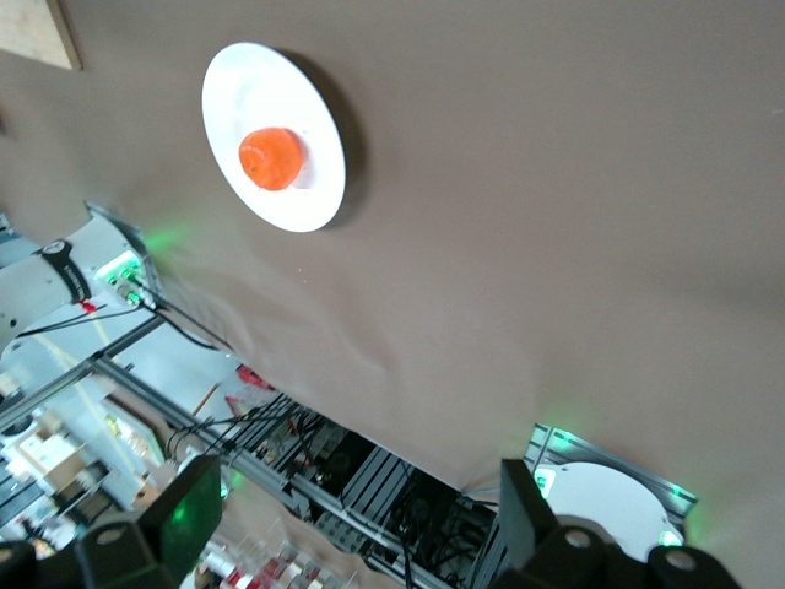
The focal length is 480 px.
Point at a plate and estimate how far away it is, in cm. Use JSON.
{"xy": [312, 166], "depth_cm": 58.4}
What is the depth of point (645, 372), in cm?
48.9
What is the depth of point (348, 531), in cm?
143.2
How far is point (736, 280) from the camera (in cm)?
39.4
